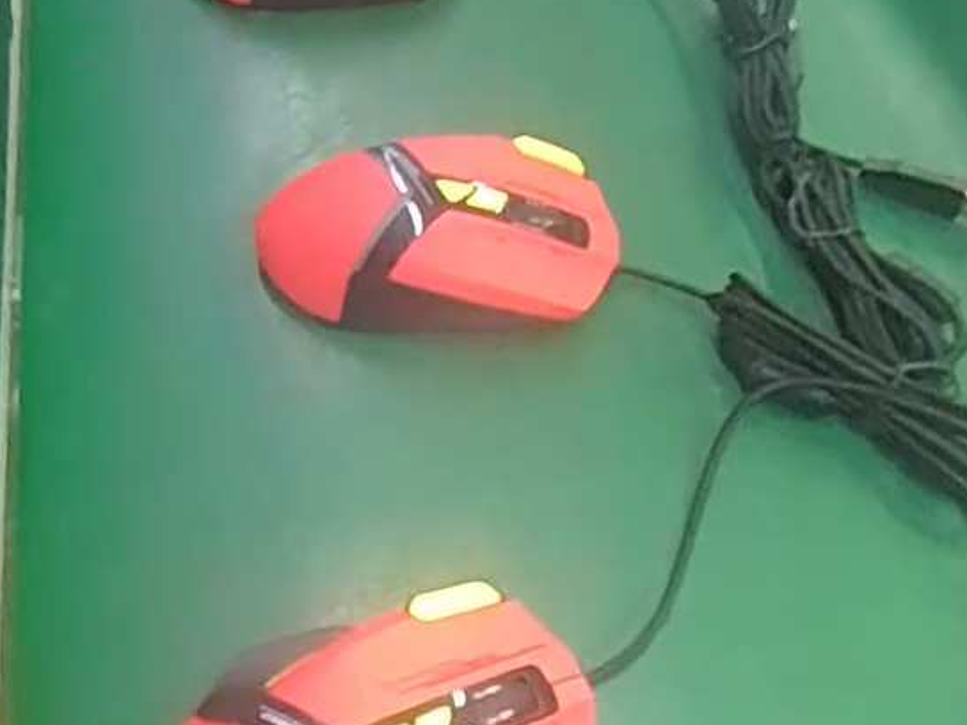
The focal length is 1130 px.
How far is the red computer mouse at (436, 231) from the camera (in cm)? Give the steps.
Opposite edges: (253, 238), (617, 227)
Physical size ≈ 12.7 cm
Size in the image = √((617 - 253)² + (238 - 227)²) = 364 px
Depth = focal length × physical size / size in the image = 1130 × 12.7 / 364 = 39.4 cm
